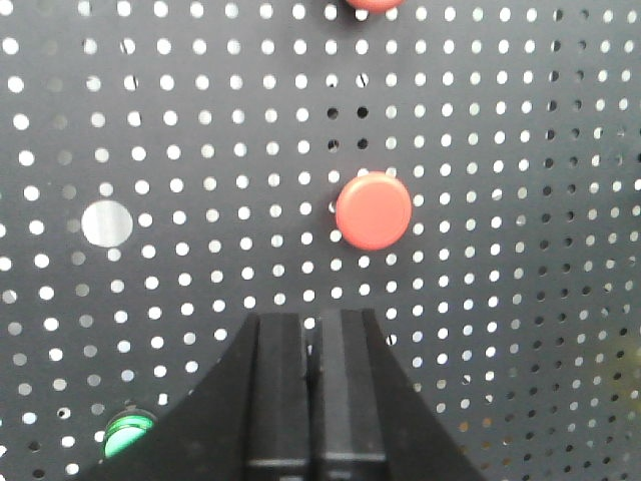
Does nudging the red button seen at 375,202 on its left side, as the camera sees it, move it farther or closer, relative to the black bracket? Format: JSON
=> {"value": "farther"}
Looking from the camera, on which side of the red button seen at 375,202 would you fail to find the black bracket, left or right? Format: JSON
=> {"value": "right"}
Suppose a depth sensor read the small green button seen at 125,430 as exactly as far away as the black bracket, and the reading for the black bracket was accurate. Was the reading for the small green button seen at 125,430 too high or too low? Format: JSON
=> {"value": "too low"}
Would a stick that only spans the distance from the camera to the small green button seen at 125,430 be long enough to touch the black bracket from the camera? Format: JSON
=> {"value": "yes"}
